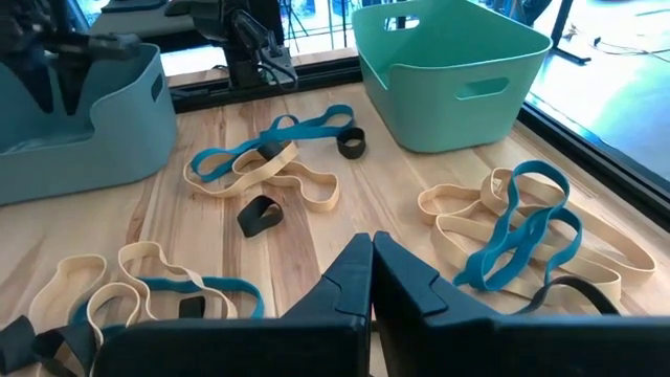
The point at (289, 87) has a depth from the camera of 58.5 centimetres.
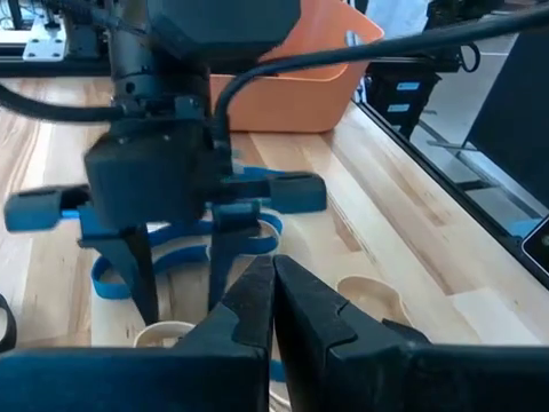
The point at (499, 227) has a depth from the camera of 38.1 centimetres.
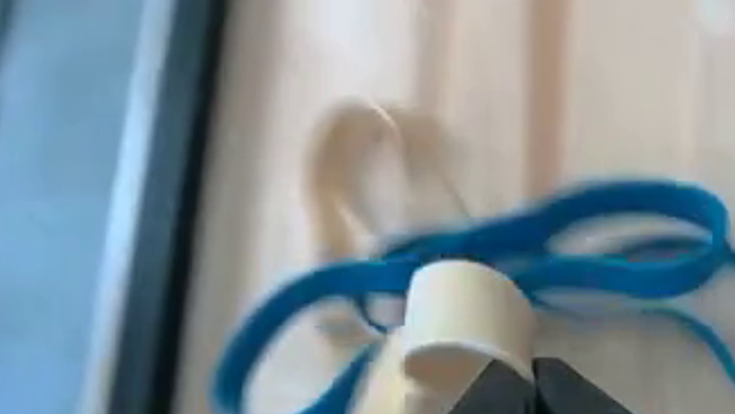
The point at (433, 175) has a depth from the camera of 25.8 centimetres.
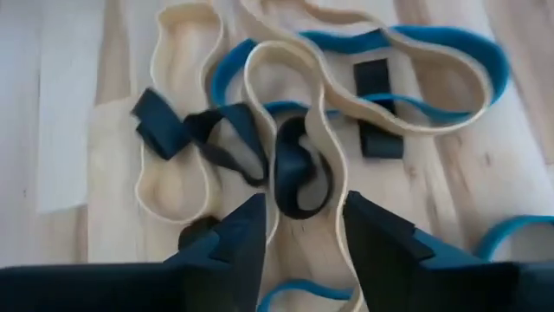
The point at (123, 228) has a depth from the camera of 17.7 centimetres.
